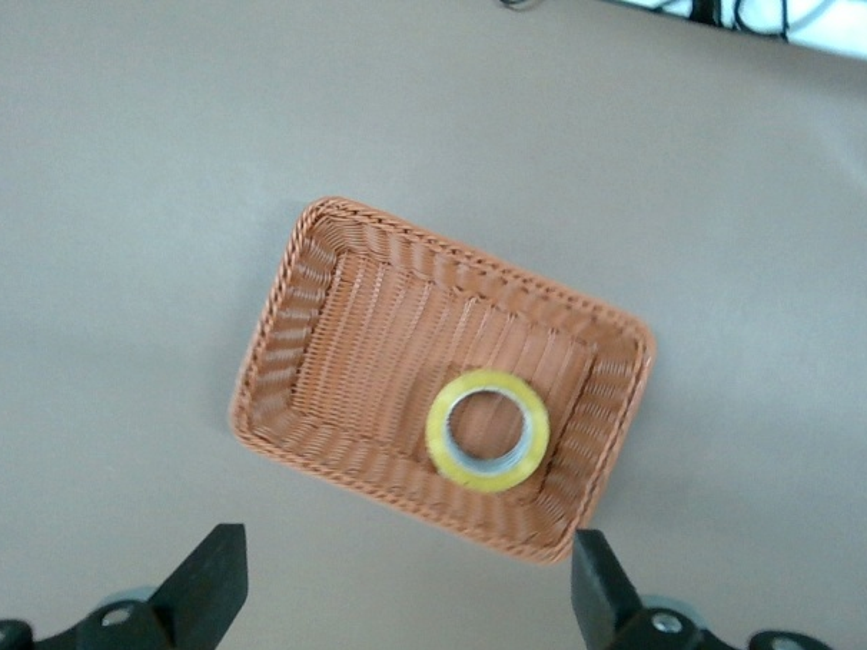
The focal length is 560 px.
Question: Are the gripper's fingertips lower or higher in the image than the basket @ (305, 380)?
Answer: In the image, the gripper's fingertips appear lower than the basket @ (305, 380).

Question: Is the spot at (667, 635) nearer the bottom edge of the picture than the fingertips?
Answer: Yes.

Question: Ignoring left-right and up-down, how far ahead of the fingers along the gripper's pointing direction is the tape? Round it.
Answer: Roughly 0.40 meters ahead of the tips.

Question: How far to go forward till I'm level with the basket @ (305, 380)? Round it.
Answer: Approx. 0.40 meters.

